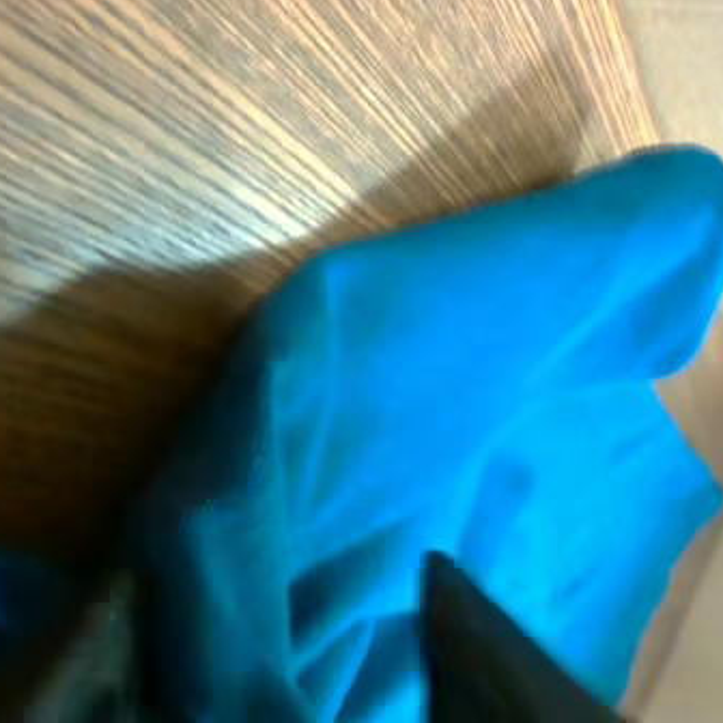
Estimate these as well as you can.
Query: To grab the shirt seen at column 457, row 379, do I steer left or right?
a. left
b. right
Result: b
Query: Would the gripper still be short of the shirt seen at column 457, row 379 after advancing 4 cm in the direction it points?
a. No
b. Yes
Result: b
